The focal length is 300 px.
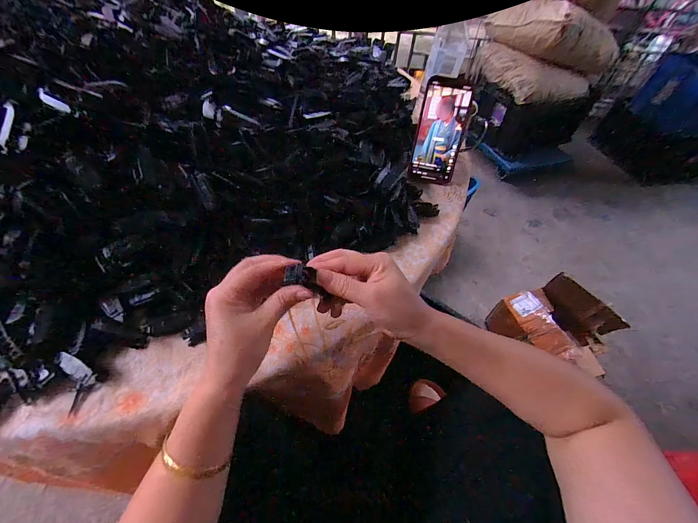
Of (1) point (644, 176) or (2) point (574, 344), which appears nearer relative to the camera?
(2) point (574, 344)

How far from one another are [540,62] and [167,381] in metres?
1.545

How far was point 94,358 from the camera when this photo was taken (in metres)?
0.291

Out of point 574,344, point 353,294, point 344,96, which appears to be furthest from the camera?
point 574,344

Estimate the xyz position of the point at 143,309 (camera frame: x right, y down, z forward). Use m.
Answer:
(-0.218, 0.051, 0.314)

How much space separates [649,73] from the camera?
1.341 m

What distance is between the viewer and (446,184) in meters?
0.504

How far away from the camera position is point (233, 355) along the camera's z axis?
235mm

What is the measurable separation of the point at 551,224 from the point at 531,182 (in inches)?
8.63

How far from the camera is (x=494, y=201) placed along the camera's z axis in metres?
1.437

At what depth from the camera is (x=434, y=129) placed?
0.480 m

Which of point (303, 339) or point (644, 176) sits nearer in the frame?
point (303, 339)

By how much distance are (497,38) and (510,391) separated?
1503mm

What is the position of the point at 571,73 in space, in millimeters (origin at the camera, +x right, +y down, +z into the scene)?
(871, -736, 1161)

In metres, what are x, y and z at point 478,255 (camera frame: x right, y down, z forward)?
(0.589, -0.029, 1.345)

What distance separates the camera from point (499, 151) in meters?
1.442

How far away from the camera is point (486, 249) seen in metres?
1.347

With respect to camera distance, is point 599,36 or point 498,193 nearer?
point 599,36

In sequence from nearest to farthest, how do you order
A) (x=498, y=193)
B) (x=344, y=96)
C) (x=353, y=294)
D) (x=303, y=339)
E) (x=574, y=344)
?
1. (x=353, y=294)
2. (x=303, y=339)
3. (x=344, y=96)
4. (x=574, y=344)
5. (x=498, y=193)

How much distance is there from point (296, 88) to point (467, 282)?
107.1 centimetres

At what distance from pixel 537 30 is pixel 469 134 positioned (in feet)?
1.526

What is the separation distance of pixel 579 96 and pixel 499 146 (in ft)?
1.088

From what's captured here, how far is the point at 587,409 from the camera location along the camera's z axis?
0.288m
